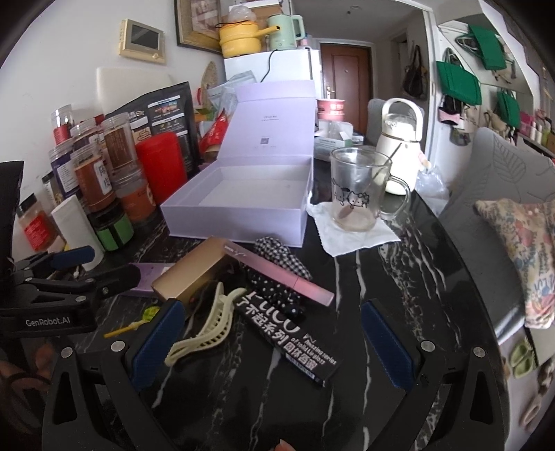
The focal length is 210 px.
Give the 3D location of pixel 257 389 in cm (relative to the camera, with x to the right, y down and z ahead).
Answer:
(-1.3, 12.8, 14.7)

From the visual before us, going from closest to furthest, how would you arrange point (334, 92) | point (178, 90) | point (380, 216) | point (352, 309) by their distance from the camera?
point (352, 309) < point (380, 216) < point (178, 90) < point (334, 92)

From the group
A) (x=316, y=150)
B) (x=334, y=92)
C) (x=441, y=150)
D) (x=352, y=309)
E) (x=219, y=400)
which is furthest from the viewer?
(x=334, y=92)

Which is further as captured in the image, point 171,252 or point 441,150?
point 441,150

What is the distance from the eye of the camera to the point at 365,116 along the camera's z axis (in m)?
3.168

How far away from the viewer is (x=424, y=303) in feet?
0.621

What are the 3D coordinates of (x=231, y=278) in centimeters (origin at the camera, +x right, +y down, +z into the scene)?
(-5.1, 5.1, 25.4)

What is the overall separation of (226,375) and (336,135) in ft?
1.850

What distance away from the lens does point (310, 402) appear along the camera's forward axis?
13.3cm

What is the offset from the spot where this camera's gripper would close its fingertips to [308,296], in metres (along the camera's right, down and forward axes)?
(0.034, 0.021, 0.070)

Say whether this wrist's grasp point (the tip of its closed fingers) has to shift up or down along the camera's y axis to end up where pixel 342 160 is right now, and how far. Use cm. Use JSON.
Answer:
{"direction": "up", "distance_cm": 13.0}

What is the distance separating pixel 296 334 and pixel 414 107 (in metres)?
0.409

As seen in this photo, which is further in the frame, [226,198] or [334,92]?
[334,92]

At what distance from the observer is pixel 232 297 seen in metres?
0.206

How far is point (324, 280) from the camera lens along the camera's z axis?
9.35 inches

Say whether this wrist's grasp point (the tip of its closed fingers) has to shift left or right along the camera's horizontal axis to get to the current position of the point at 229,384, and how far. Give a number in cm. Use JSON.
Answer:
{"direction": "left", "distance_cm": 3.8}

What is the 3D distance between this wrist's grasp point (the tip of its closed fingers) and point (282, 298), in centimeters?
7.4

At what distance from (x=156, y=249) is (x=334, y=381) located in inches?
12.11

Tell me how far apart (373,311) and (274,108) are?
544 mm

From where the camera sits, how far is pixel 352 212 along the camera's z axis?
27.5 cm

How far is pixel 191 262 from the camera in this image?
0.225m

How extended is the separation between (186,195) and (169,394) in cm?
32.3

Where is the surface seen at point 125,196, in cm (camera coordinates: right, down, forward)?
(-27.7, -7.6, 32.7)

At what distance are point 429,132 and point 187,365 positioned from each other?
2182mm

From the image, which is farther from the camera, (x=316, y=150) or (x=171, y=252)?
(x=316, y=150)

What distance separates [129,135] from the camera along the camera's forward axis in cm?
30.4

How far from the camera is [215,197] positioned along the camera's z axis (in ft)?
1.384
